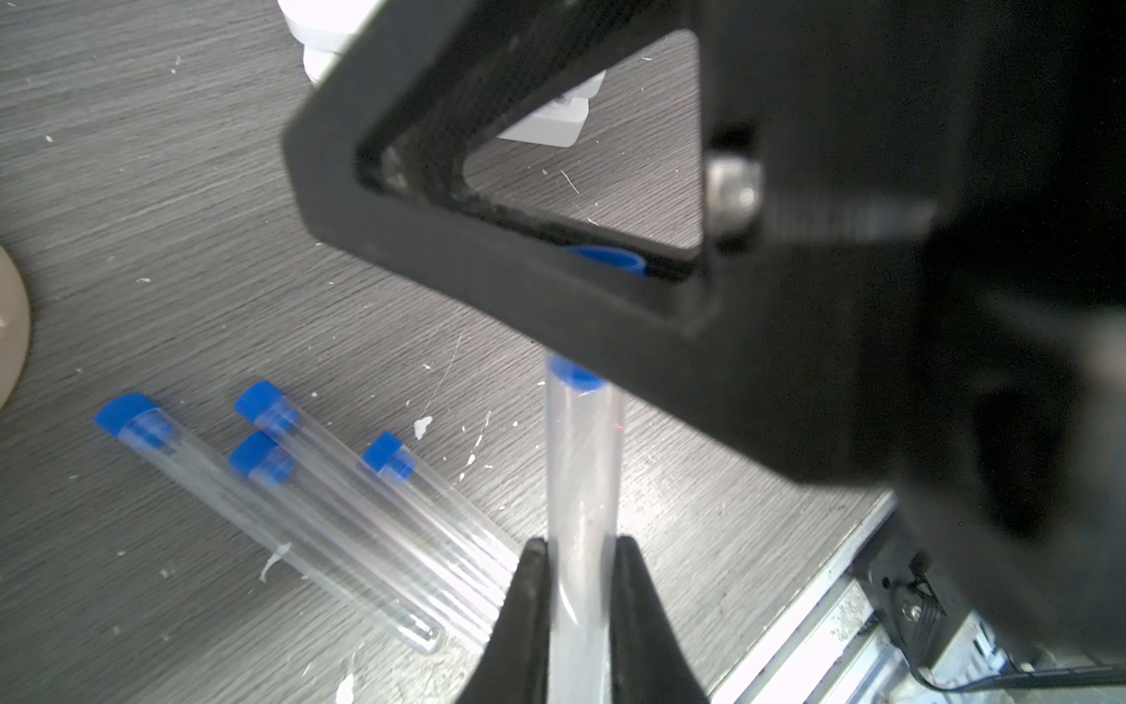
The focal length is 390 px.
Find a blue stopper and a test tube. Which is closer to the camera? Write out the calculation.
Blue stopper: pixel (381, 456), depth ~ 17.7 cm
Test tube: pixel (131, 416), depth ~ 15.2 cm
Comparison: 15.2 < 17.7
Closer: test tube
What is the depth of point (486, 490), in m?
0.196
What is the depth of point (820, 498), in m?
0.251
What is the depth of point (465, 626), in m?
0.182
